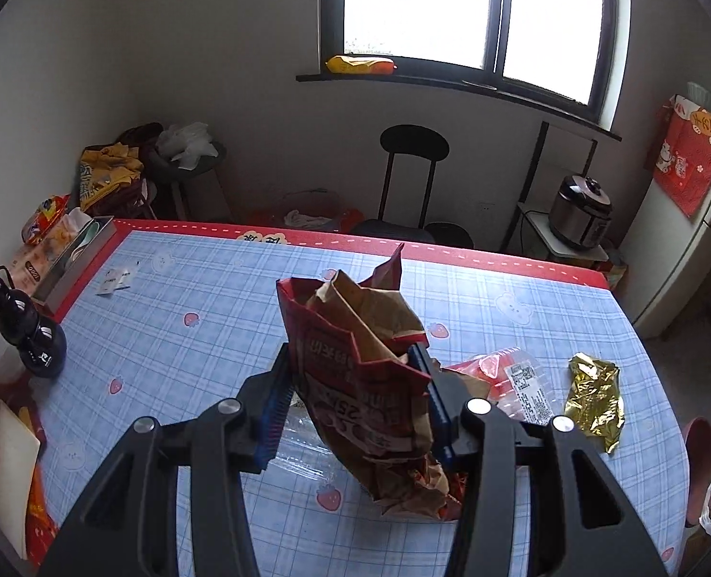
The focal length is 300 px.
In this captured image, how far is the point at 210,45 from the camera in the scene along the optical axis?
73.5 cm

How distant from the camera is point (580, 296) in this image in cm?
42.4

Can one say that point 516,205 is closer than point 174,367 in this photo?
No

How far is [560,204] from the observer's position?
3.212ft

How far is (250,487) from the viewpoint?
0.797ft

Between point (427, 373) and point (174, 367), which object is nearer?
point (427, 373)

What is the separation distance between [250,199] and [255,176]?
124 millimetres

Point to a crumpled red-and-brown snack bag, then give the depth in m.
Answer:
[367, 393], 0.083 m

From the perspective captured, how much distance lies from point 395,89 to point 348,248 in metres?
0.81

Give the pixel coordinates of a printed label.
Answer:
(517, 381)

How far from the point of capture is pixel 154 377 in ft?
1.04

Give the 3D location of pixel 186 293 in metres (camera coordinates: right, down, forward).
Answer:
(-0.270, 0.010, 0.419)

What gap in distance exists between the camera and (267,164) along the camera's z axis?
3.726ft

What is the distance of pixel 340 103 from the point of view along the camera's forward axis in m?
0.96

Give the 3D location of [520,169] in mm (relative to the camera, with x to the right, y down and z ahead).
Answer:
(765, -544, 1135)

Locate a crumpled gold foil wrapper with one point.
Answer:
(593, 403)

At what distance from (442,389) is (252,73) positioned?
3.968 feet

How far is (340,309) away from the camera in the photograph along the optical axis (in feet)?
0.31

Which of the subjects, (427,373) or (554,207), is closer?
(427,373)

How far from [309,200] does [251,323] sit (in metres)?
0.95
